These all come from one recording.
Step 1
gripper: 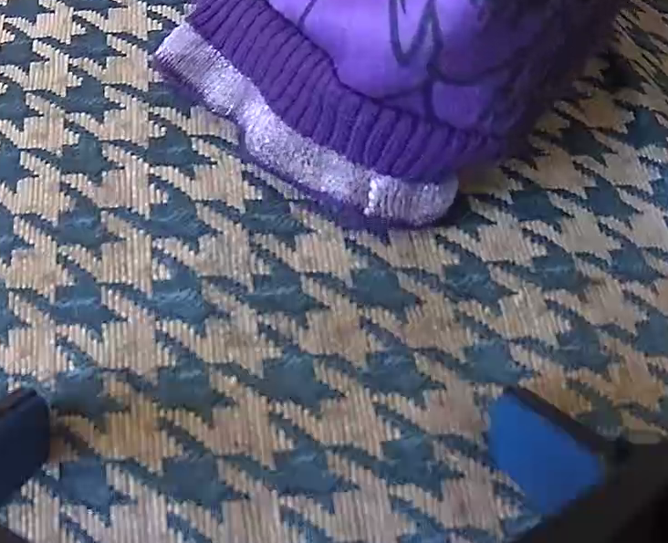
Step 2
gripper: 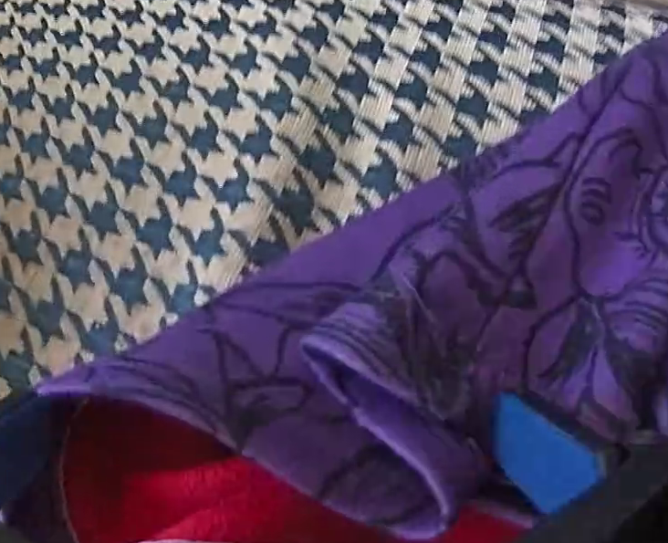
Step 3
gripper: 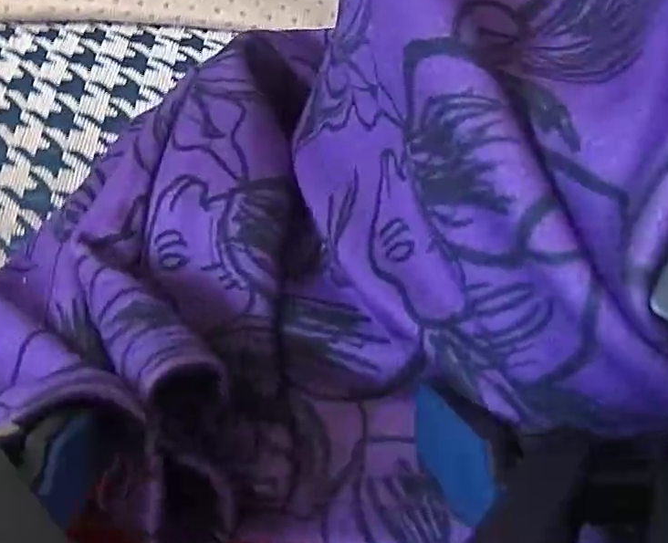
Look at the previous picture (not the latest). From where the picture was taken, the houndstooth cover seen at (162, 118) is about 0.266 m away.
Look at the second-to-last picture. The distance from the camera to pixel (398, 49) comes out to 0.272 m.
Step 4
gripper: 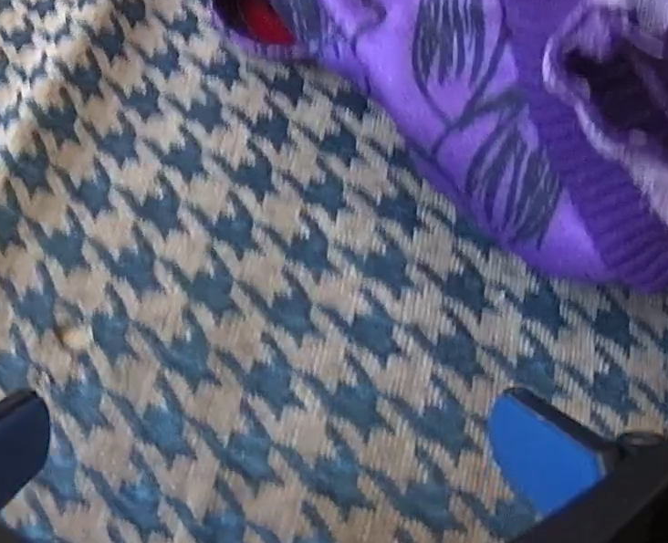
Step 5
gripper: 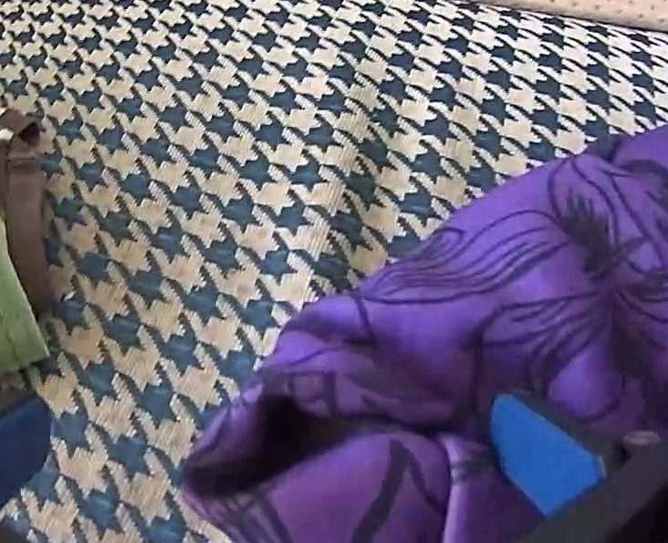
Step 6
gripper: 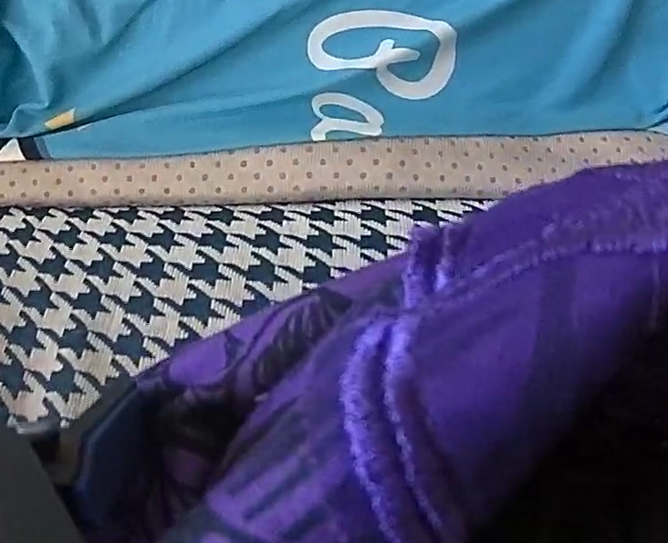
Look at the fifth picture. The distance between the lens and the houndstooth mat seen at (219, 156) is 0.297 m.
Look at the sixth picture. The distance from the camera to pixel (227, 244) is 0.312 m.
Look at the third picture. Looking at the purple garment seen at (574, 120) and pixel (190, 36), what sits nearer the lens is the purple garment seen at (574, 120).
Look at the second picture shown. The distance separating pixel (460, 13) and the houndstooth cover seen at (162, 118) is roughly 0.138 m.
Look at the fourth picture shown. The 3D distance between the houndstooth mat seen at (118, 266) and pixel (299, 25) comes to 0.097 m.
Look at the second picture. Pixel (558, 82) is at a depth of 0.253 m.
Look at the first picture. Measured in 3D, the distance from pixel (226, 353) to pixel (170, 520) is 0.041 m.
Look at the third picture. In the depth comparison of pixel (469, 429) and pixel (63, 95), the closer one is pixel (469, 429).
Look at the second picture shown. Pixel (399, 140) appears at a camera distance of 0.244 m.
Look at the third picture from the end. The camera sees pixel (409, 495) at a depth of 0.171 m.
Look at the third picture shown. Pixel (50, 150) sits 0.259 m from the camera.
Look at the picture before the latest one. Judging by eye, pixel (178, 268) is 0.265 m from the camera.
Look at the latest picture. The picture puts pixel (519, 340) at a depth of 0.066 m.
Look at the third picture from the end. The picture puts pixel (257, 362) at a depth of 0.188 m.
